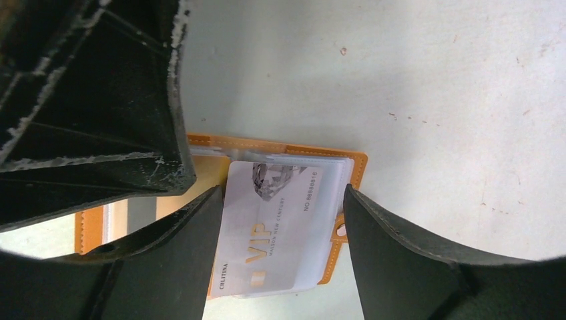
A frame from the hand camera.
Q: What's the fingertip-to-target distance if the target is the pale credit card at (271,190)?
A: About 1.5 cm straight-line.
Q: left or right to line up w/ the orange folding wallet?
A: Left, no doubt.
